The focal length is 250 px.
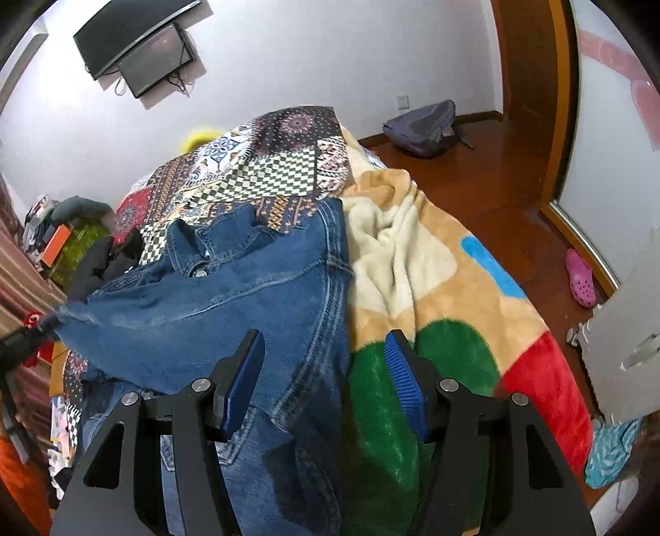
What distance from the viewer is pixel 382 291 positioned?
21.2 centimetres

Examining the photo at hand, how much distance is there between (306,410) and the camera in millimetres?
126

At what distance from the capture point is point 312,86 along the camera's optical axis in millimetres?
1143

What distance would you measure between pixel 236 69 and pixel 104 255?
1.151 m

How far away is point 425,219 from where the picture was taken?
0.949ft

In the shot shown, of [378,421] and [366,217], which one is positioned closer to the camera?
[378,421]

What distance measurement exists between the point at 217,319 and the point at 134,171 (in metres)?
1.625

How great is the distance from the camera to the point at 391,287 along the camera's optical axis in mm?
218

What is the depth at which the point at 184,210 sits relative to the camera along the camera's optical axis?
0.461 m

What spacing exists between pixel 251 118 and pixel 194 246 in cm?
119.5

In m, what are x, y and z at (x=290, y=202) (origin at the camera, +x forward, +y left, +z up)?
(0.441, 0.056, 0.127)

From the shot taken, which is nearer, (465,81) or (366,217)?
(366,217)

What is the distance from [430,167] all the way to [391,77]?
0.629 metres

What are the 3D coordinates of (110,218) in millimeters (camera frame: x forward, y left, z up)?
(1354, 1545, 400)

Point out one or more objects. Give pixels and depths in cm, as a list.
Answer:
- fuzzy blanket (433, 289): 21.0 cm

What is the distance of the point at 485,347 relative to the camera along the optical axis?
15.2cm

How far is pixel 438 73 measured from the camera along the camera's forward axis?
44.38 inches

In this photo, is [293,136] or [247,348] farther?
[293,136]
